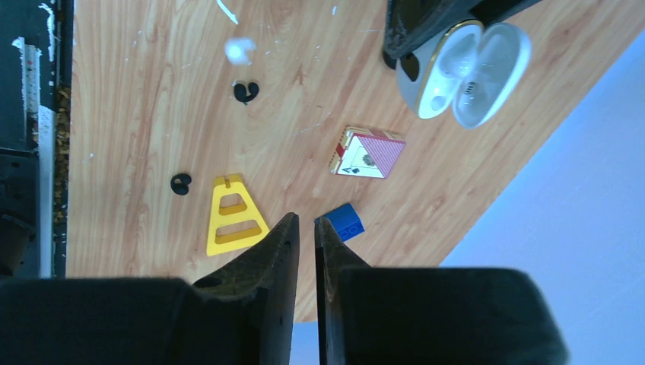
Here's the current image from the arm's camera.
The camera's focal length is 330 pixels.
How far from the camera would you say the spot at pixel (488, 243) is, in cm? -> Roughly 68.7 centimeters.
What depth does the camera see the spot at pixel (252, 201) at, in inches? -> Roughly 16.8 inches.
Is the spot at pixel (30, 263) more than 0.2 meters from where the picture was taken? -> Yep.
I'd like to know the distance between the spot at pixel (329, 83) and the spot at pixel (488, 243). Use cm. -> Roughly 52.6 centimeters.
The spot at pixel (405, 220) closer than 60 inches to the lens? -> Yep.
